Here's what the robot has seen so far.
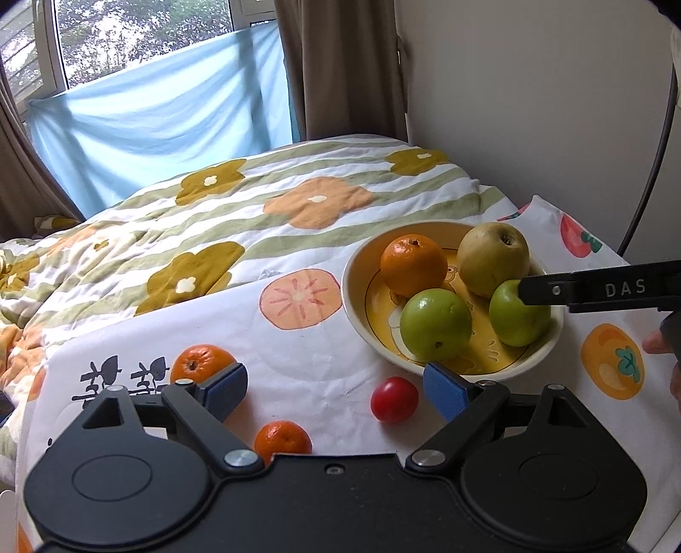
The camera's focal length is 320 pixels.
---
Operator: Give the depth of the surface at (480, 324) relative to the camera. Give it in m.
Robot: 0.258m
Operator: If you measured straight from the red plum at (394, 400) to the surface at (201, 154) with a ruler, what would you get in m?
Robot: 1.512m
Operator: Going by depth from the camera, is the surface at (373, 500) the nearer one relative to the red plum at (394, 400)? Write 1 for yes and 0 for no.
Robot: 1
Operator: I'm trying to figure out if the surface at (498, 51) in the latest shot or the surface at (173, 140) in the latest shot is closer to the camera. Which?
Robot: the surface at (498, 51) in the latest shot
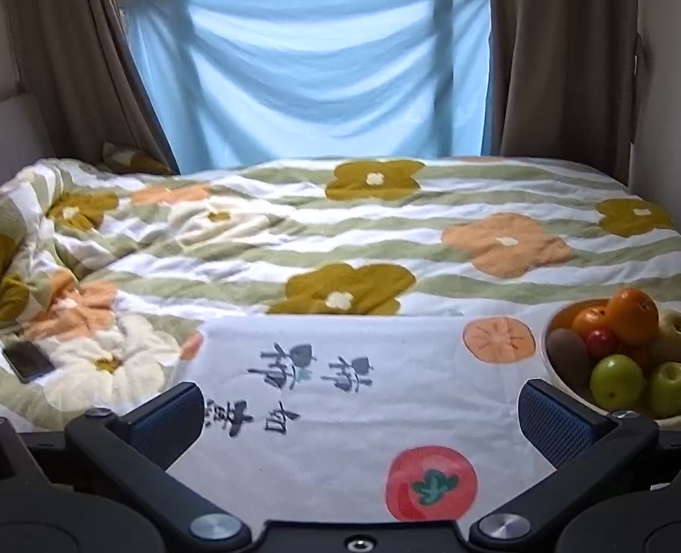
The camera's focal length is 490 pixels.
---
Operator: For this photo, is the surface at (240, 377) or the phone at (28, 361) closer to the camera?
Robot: the surface at (240, 377)
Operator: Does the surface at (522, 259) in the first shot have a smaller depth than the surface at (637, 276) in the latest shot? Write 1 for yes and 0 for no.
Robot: 1
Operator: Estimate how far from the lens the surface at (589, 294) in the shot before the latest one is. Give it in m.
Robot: 0.122m
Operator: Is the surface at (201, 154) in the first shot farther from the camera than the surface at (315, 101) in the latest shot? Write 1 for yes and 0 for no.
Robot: 0
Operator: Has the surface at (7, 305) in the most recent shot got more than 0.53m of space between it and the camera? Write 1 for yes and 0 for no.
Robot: 1
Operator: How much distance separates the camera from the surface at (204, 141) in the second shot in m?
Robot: 1.778m
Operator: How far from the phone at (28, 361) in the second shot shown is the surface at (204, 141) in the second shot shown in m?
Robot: 1.182m
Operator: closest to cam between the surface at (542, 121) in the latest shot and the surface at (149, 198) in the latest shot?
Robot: the surface at (149, 198) in the latest shot
